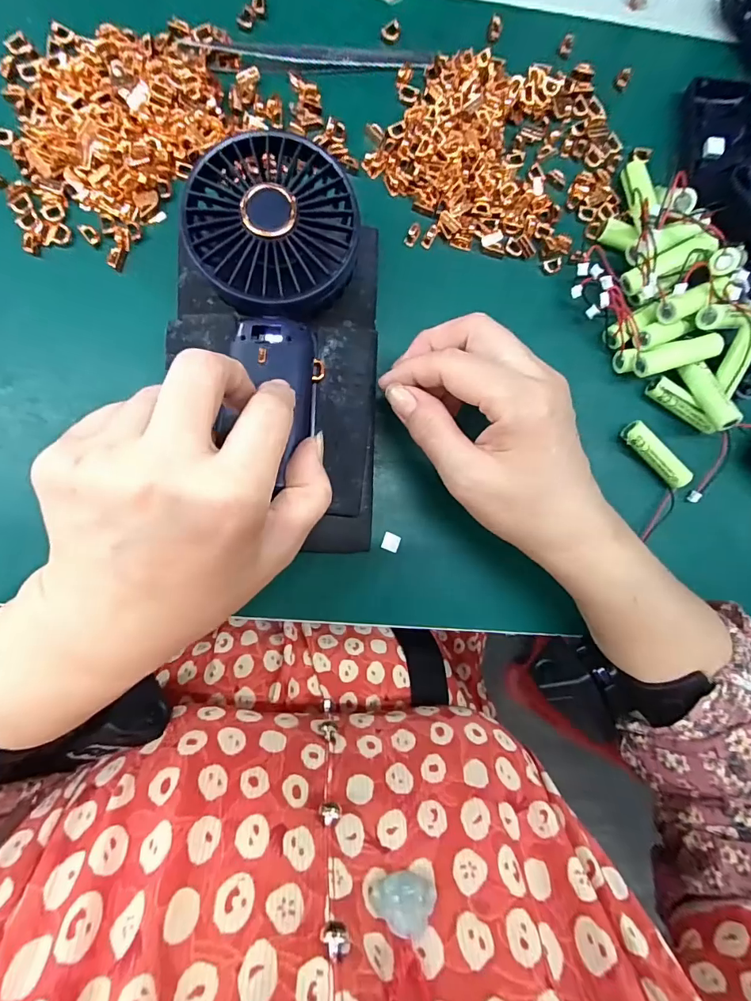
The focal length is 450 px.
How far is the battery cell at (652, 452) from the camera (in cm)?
29.1
